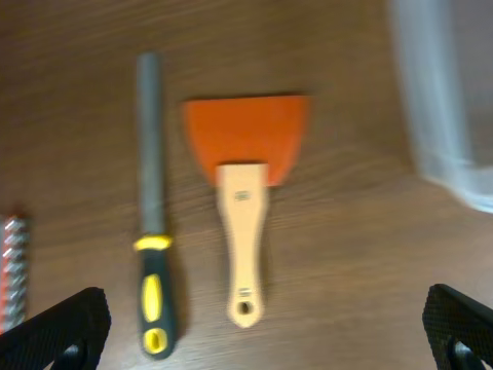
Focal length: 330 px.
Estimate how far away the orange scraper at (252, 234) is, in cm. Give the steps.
Actual span ≈ 17.6 cm
Edges: (246, 97), (257, 320)
Span in pixels = √((257 - 246)² + (320 - 97)²) = 223 px
Distance = focal length · actual span / span in pixels = 330 · 17.6 / 223 = 26.0 cm
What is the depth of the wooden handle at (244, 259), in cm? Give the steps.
Actual span ≈ 12.7 cm
Edges: (241, 165), (247, 327)
Span in pixels = √((247 - 241)² + (327 - 165)²) = 162 px
Distance = focal length · actual span / span in pixels = 330 · 12.7 / 162 = 25.9 cm
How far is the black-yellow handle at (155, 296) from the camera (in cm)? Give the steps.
Actual span ≈ 2.5 cm
Edges: (139, 298), (171, 296)
Span in pixels = √((171 - 139)² + (298 - 296)²) = 32 px
Distance = focal length · actual span / span in pixels = 330 · 2.5 / 32 = 25.8 cm
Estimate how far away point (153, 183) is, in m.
0.281
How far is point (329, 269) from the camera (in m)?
0.265
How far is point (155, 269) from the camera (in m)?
0.270
